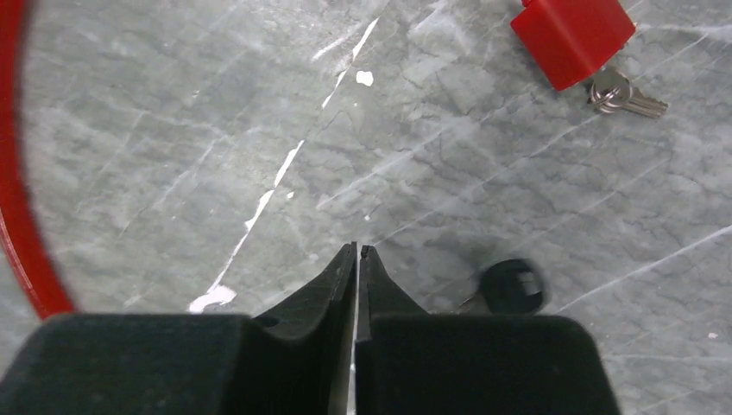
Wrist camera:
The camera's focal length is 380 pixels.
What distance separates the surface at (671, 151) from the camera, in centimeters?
15.5 cm
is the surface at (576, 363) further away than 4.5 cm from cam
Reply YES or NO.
NO
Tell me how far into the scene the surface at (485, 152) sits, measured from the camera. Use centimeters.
16.0 cm
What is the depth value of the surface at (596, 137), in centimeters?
15.5 cm
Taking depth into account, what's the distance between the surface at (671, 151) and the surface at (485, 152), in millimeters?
77 mm
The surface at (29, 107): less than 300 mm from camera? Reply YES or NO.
YES
